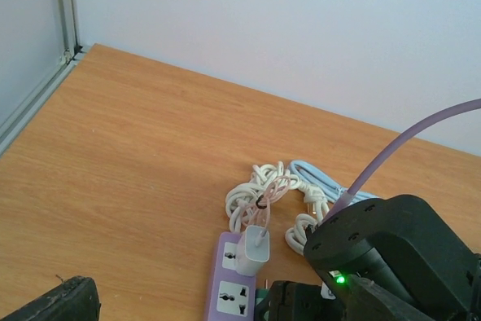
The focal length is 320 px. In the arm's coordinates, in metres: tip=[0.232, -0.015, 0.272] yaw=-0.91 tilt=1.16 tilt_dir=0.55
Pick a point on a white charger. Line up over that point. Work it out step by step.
White charger: pixel (253, 252)
Spot straight below the gripper: below the image
Gap right in the image ≈ 0.085 m
Gap up in the image ≈ 0.124 m
Image right, in the arm's axes = (cos(yaw), sin(yaw)) = (cos(-0.91), sin(-0.91)) = (0.614, -0.790)
Image up, in the arm's axes = (-sin(yaw), cos(yaw)) = (0.790, 0.614)
Move = gap right × image right + gap up × image up = 0.085 × (0.614, -0.790) + 0.124 × (0.790, 0.614) = (0.150, 0.009) m
Goal = tip + move = (0.232, -0.015) + (0.150, 0.009) = (0.382, -0.006) m
Length of the move = √(0.150² + 0.009²) = 0.150 m
Lined up before moving (within 0.02 m)? 0.150 ≥ 0.02, so no
